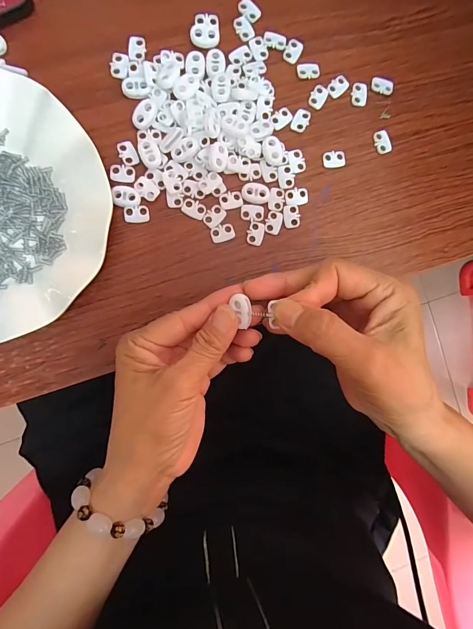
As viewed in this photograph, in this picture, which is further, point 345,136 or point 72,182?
point 345,136

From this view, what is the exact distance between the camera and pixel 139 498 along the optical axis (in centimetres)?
20.3

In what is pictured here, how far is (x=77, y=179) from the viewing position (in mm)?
251

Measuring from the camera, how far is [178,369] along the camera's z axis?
201 mm

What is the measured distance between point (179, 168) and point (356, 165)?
0.487 ft

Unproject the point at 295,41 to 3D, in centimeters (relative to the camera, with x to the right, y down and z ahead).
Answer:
(4.9, -22.5, 28.4)

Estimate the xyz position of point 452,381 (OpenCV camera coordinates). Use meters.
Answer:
(0.534, 0.167, 0.858)

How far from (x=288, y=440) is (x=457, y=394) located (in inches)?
26.14

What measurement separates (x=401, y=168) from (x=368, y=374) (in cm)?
21.0

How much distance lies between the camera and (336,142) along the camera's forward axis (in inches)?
11.37

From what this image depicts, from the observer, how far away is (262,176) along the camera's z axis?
0.280 m

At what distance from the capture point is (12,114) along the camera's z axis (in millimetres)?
245

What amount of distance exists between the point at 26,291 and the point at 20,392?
0.250 feet

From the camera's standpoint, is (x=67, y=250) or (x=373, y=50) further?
(x=373, y=50)

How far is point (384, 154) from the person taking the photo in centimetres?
29.3

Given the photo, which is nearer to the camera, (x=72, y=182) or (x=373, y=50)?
(x=72, y=182)

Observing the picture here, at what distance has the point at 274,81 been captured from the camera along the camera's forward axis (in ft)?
0.926

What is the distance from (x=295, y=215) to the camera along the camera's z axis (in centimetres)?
28.2

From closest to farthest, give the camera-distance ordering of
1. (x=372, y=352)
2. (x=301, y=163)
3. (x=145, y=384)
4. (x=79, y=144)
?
(x=372, y=352) → (x=145, y=384) → (x=79, y=144) → (x=301, y=163)

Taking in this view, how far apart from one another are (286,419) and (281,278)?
0.246 m

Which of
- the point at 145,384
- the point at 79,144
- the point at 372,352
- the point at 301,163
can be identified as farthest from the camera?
the point at 301,163

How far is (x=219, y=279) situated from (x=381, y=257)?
0.141m

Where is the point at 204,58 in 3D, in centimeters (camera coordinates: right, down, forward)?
(-2.5, -20.2, 27.3)
